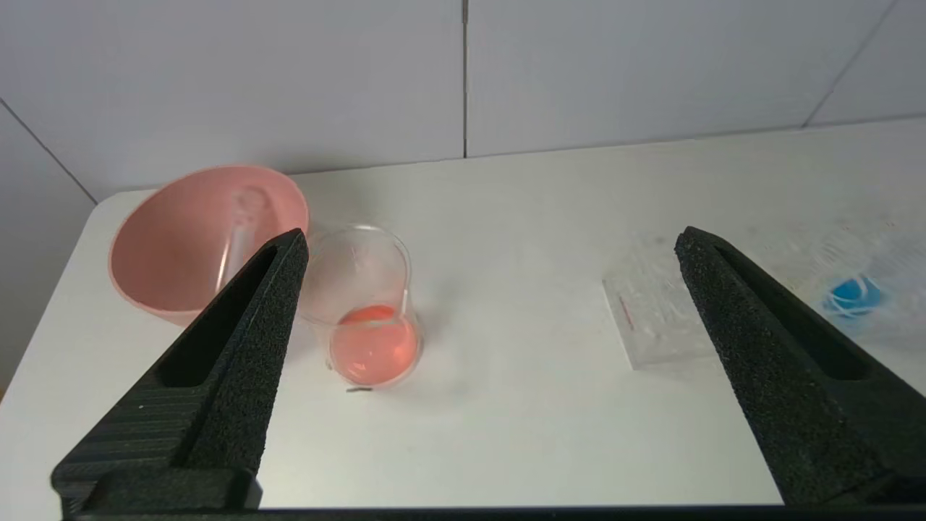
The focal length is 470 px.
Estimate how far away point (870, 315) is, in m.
0.383
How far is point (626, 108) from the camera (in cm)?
48.2
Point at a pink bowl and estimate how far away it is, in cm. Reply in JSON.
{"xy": [171, 236], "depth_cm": 40.1}
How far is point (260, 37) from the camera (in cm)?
38.2
